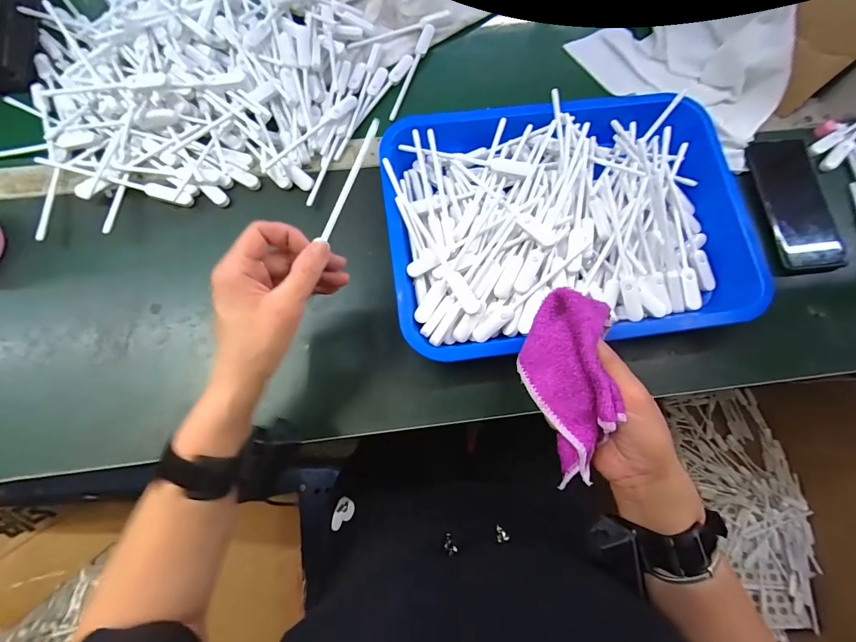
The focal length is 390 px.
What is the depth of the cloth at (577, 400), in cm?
30.7
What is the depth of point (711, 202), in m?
0.371
